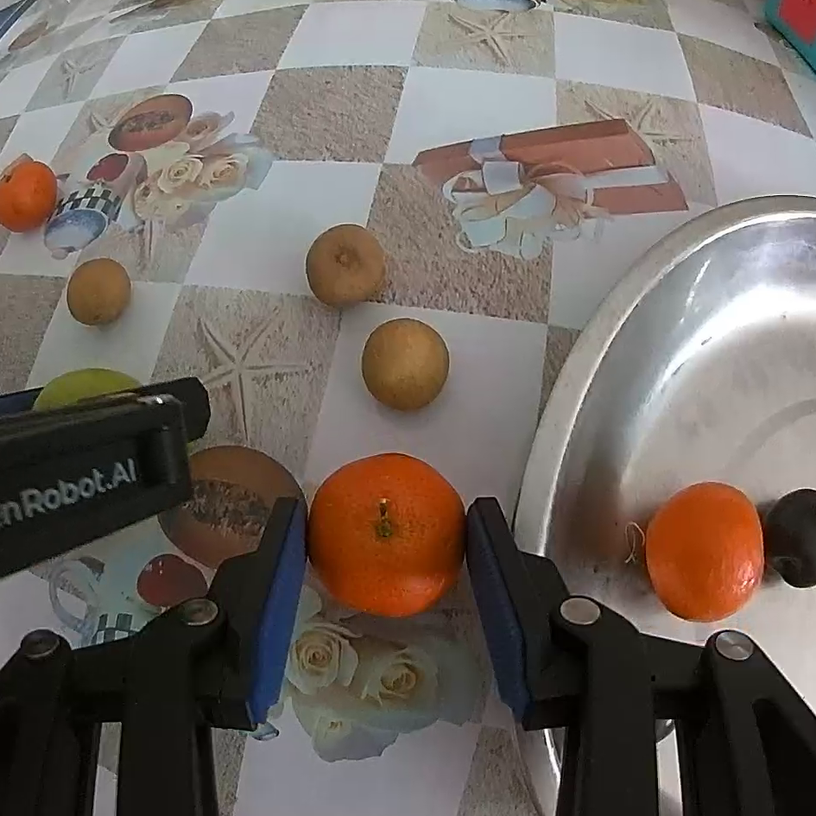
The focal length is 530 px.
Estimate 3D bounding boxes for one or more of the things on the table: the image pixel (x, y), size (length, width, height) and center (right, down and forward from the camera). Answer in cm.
brown longan fruit: [345, 264], [2.3, 2.2, 2.0], [-1.9, -4.3, 16.6] cm

